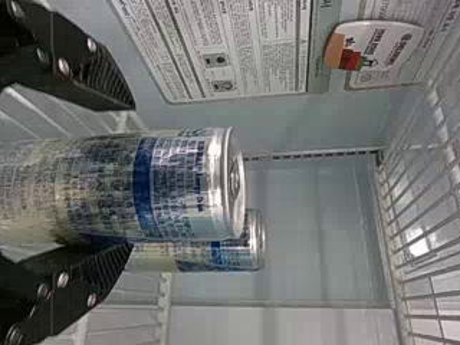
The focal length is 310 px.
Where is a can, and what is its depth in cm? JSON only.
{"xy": [118, 189], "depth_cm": 12.6}
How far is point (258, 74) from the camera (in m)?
0.284
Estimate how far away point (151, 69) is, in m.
0.282
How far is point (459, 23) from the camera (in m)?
0.210
